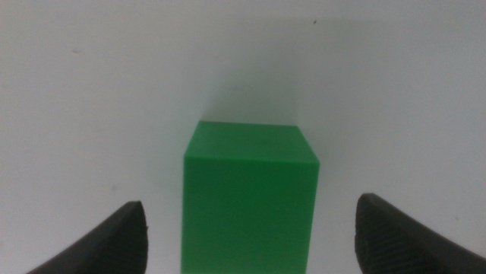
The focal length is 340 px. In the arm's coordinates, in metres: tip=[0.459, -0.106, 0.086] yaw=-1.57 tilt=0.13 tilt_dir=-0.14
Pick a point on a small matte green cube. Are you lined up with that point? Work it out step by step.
Small matte green cube: pixel (252, 162)
Spot straight below the gripper: (255, 206)
Offset right in the image ≈ -0.001 m
Offset up in the image ≈ 0.017 m
Image right, in the arm's axes = (cos(yaw), sin(yaw)) = (cos(-1.57), sin(-1.57)) = (0.001, -1.000)
Image up, in the arm's axes = (-sin(yaw), cos(yaw)) = (1.000, 0.001)
Move = offset right * image right + offset up * image up = -0.001 * (0.001, -1.000) + 0.017 * (1.000, 0.001) = (0.017, 0.001) m
Goal = tip + move = (0.459, -0.106) + (0.017, 0.001) = (0.476, -0.105) m
Distance to move = sqrt(0.017^2 + 0.001^2) = 0.017 m
Lined up (within 0.02 m)? 0.017 < 0.02, so yes
